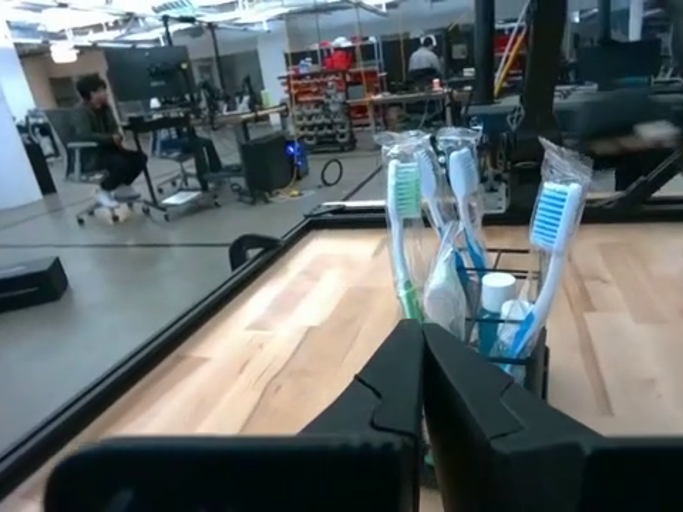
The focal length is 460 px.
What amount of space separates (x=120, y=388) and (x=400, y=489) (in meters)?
0.45

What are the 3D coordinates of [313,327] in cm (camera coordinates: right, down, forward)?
(-2.8, 7.6, 49.1)

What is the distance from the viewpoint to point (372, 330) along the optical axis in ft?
1.54

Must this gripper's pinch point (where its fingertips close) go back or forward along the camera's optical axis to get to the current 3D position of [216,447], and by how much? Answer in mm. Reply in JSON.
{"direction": "back", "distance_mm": 73}

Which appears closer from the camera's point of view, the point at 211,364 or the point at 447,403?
the point at 447,403

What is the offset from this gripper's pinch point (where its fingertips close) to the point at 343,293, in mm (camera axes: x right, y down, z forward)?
(-15, 25, 443)

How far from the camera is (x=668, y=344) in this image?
14.94 inches

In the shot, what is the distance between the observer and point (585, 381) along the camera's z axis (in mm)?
356

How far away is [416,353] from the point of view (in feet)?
0.28

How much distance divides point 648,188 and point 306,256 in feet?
1.69

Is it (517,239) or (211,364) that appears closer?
(211,364)

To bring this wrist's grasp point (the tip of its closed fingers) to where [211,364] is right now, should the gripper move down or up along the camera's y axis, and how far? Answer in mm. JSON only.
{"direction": "down", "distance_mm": 85}

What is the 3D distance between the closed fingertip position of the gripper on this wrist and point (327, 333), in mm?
373

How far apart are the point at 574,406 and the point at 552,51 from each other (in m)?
0.45

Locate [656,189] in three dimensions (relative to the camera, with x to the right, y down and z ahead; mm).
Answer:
(471, -99, 649)

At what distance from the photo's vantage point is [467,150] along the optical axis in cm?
26.7

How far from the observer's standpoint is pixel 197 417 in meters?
0.39

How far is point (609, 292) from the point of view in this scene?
471 mm

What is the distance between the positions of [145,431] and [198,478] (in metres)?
0.39

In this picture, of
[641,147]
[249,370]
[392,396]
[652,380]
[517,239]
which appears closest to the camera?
[392,396]

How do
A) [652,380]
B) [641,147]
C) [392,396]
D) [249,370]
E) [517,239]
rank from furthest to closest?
[517,239]
[249,370]
[652,380]
[641,147]
[392,396]

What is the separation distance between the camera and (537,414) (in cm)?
6.1

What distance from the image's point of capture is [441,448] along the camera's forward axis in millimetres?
82

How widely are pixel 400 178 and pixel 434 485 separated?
196mm

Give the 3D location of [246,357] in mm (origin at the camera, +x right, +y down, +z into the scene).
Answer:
(-91, 99, 458)

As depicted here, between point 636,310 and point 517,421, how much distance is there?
46.2 centimetres

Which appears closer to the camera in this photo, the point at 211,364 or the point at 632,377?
the point at 632,377
